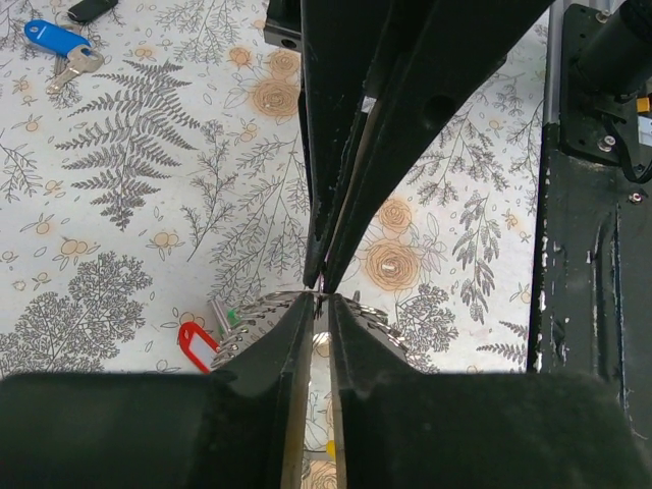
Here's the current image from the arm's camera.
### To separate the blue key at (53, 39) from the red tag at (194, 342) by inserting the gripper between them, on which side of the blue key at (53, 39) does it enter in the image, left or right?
right

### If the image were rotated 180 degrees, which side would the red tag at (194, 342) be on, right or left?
right

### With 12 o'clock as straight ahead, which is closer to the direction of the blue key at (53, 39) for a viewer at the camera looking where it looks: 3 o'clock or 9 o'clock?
9 o'clock

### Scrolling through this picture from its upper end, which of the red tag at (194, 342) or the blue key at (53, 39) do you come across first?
the blue key

